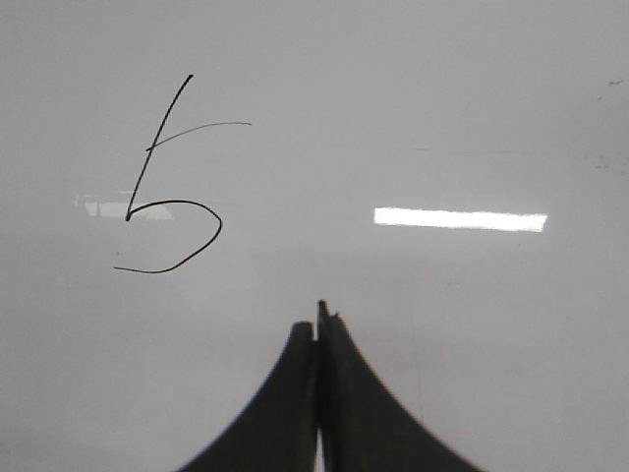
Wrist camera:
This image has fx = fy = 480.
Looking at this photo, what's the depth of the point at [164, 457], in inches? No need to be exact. 16 inches from the camera.
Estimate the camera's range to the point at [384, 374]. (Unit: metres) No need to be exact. About 0.37 metres from the camera.
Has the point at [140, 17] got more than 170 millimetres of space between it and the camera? yes
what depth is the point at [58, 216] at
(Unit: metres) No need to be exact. I'd say 0.42 metres.
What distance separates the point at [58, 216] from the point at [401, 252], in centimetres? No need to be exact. roughly 30 centimetres
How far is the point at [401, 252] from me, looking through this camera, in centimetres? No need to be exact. Roughly 37 centimetres.
